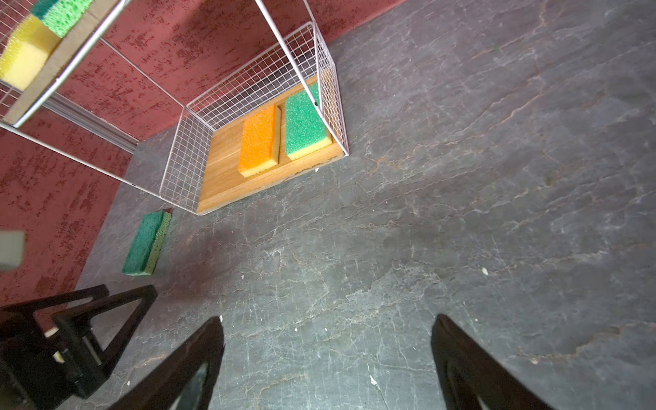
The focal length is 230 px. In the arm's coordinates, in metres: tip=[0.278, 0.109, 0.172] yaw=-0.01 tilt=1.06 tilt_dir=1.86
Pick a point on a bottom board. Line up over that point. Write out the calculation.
Bottom board: pixel (226, 185)
Spot straight below the gripper: (401, 334)
Gap right in the picture ~ -0.259 m
Gap up in the picture ~ 0.220 m
Picture right, in the arm's axes = (cos(yaw), sin(yaw)) = (cos(-0.01), sin(-0.01)) = (1.000, -0.010)
Picture up, in the arm's axes = (-sin(yaw), cos(yaw)) = (0.010, 1.000)
Move = gap right * picture right + gap up * picture up = -0.259 * (1.000, -0.010) + 0.220 * (0.010, 1.000) = (-0.257, 0.223) m
Target = tip + move = (0.278, 0.109) + (-0.257, 0.223) = (0.021, 0.332) m
Length of the move = sqrt((-0.257)**2 + 0.223**2) = 0.340 m
Lined up before the move (within 0.02 m)? 0.340 >= 0.02, so no
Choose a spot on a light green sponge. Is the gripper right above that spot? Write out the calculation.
Light green sponge: pixel (60, 13)
Spot straight below the gripper: (401, 334)
Gap right in the picture ~ -0.180 m
Gap up in the picture ~ 0.214 m
Picture right, in the arm's axes = (cos(yaw), sin(yaw)) = (cos(-0.01), sin(-0.01)) = (1.000, -0.010)
Picture up, in the arm's axes = (-sin(yaw), cos(yaw)) = (0.010, 1.000)
Move = gap right * picture right + gap up * picture up = -0.180 * (1.000, -0.010) + 0.214 * (0.010, 1.000) = (-0.178, 0.216) m
Target = tip + move = (0.278, 0.109) + (-0.178, 0.216) = (0.100, 0.325) m
Length of the move = sqrt((-0.178)**2 + 0.216**2) = 0.280 m
Lined up (within 0.02 m)? 0.280 >= 0.02, so no
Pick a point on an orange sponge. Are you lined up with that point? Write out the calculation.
Orange sponge: pixel (260, 138)
Spot straight below the gripper: (401, 334)
Gap right in the picture ~ -0.172 m
Gap up in the picture ~ 0.268 m
Picture right, in the arm's axes = (cos(yaw), sin(yaw)) = (cos(-0.01), sin(-0.01)) = (1.000, -0.010)
Picture up, in the arm's axes = (-sin(yaw), cos(yaw)) = (0.010, 1.000)
Move = gap right * picture right + gap up * picture up = -0.172 * (1.000, -0.010) + 0.268 * (0.010, 1.000) = (-0.169, 0.270) m
Target = tip + move = (0.278, 0.109) + (-0.169, 0.270) = (0.109, 0.379) m
Length of the move = sqrt((-0.169)**2 + 0.270**2) = 0.319 m
Lined up (within 0.02 m)? 0.319 >= 0.02, so no
